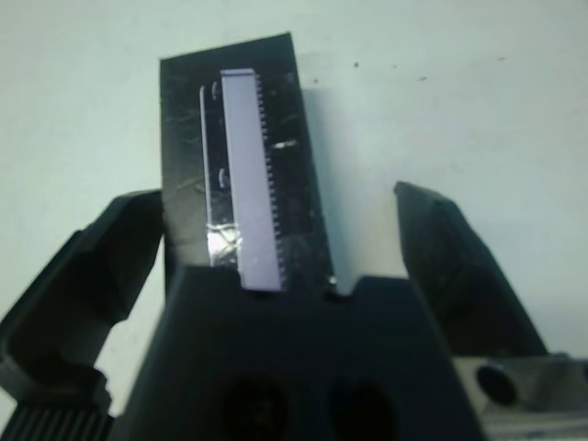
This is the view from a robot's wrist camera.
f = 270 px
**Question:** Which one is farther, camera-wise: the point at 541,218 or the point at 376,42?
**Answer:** point at 376,42

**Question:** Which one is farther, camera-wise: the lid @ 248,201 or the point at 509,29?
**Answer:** point at 509,29

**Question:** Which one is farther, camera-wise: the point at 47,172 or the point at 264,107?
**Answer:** point at 47,172

